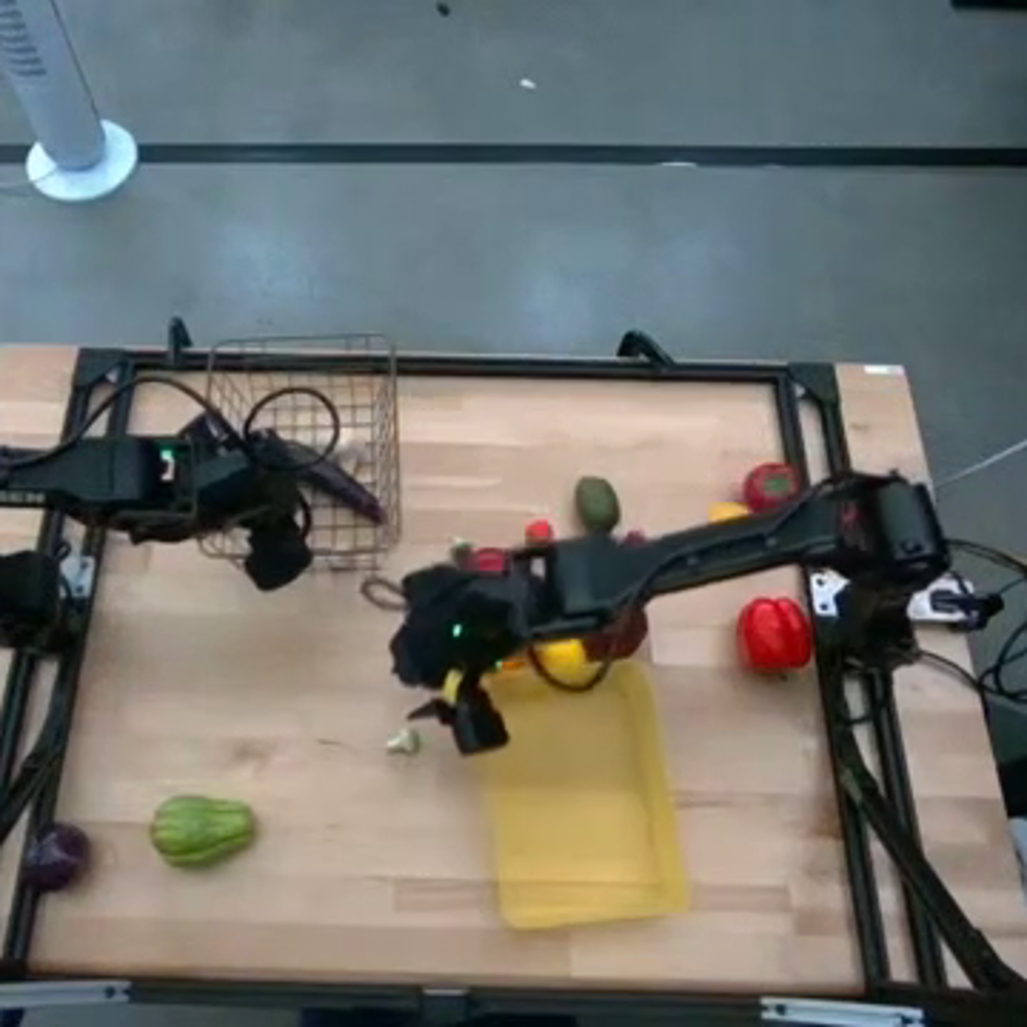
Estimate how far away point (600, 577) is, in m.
0.729
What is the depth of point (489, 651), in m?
0.807
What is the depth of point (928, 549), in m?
0.679
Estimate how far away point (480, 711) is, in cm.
82.6
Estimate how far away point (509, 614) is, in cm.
75.4
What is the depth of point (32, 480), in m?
0.716
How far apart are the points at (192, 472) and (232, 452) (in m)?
0.147
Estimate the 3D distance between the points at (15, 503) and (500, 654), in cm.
42.4
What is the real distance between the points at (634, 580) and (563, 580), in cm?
5.7
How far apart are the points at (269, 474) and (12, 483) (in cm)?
20.1
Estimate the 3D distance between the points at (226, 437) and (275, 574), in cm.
14.3
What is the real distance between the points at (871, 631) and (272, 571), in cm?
59.2
